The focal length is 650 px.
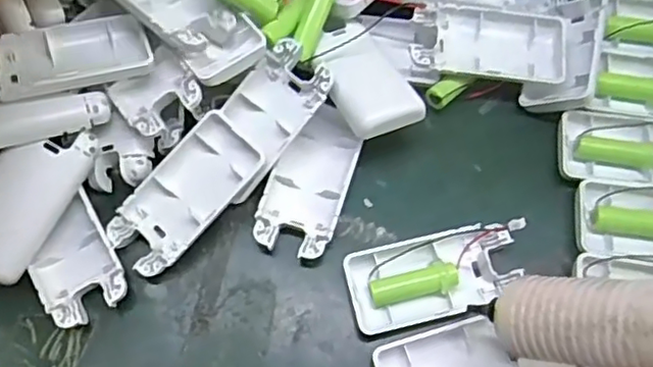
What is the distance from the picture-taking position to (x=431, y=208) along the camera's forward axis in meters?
0.390

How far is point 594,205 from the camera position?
378 mm

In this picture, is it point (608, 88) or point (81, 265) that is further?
point (608, 88)

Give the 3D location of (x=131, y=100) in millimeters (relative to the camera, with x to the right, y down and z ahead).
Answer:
(-112, -48, 376)

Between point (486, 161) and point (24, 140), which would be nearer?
point (24, 140)

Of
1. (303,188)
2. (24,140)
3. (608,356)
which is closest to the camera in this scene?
(608,356)

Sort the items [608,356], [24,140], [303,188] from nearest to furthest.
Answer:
[608,356]
[24,140]
[303,188]

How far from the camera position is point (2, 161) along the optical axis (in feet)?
1.160

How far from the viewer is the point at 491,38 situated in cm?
41.0

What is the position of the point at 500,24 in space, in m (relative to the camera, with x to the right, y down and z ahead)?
(0.109, -0.099, 0.410)

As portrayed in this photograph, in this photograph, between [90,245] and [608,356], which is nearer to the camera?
[608,356]

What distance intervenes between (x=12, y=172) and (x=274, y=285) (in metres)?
0.155

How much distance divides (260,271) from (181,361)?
0.213 ft

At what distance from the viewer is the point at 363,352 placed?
35.8cm

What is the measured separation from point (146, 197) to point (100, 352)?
0.088 meters

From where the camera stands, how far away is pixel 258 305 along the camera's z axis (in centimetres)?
36.7

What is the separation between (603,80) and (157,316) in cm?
31.4

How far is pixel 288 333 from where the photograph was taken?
362 mm

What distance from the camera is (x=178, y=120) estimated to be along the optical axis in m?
0.392

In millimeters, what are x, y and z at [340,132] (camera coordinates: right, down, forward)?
(8, -31, 396)

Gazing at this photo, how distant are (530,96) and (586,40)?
1.89 inches

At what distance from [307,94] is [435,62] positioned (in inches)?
3.37

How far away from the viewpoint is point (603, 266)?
369 millimetres
